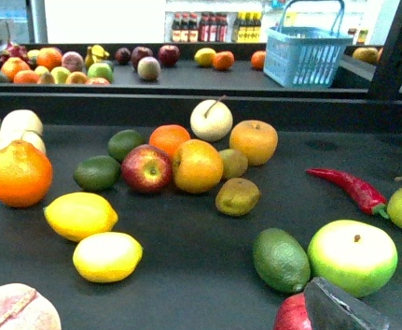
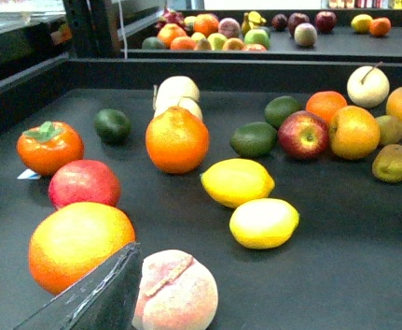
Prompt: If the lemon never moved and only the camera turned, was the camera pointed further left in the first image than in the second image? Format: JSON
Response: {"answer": "no"}

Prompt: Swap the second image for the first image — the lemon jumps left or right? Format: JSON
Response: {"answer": "left"}

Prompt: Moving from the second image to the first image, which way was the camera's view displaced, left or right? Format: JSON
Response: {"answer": "right"}

